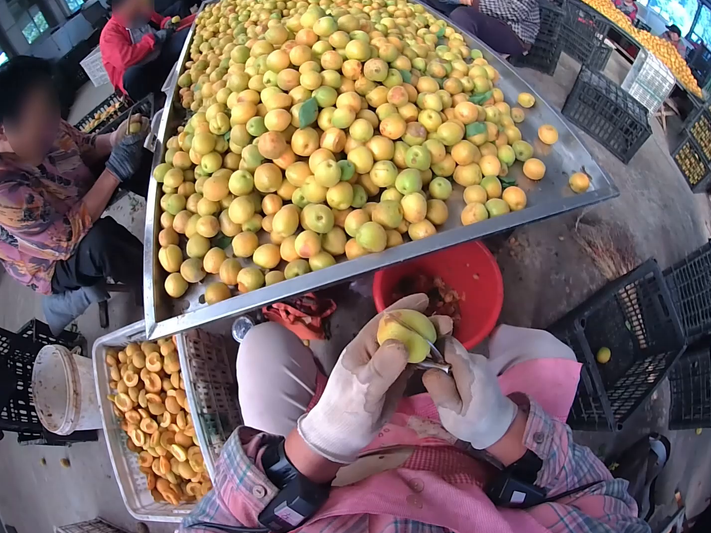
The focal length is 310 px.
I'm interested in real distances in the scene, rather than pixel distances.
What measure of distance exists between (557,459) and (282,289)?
17.14 inches

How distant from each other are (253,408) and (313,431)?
227 millimetres

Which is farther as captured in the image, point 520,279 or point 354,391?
point 520,279

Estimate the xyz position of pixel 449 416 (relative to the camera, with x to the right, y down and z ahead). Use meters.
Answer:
(0.083, 0.130, 0.235)

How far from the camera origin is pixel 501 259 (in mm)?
935

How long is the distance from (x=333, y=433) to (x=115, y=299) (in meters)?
1.197

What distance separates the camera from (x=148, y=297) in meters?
0.466

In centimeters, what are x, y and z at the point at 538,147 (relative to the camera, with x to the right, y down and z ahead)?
(45.9, -30.5, 62.8)

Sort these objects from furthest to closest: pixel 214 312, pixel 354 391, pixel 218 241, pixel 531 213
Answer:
pixel 218 241, pixel 531 213, pixel 214 312, pixel 354 391

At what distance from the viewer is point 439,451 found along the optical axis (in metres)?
0.330

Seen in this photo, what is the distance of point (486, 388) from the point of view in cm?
23.3

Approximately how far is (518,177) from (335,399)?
1.985ft

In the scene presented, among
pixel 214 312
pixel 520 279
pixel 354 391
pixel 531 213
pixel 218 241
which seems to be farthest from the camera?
pixel 520 279

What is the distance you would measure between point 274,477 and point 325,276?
0.985 ft

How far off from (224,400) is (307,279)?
0.524 meters

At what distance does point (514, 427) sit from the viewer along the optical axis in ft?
0.793

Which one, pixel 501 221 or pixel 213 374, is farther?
pixel 213 374

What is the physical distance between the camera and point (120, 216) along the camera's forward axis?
3.708 feet

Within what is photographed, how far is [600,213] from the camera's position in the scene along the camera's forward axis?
98.0 centimetres

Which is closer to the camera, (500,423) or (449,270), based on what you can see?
(500,423)

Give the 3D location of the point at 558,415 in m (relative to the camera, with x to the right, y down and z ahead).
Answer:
(0.308, 0.219, 0.344)

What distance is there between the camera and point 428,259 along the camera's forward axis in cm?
85.0

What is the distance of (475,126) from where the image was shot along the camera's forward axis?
0.536 m
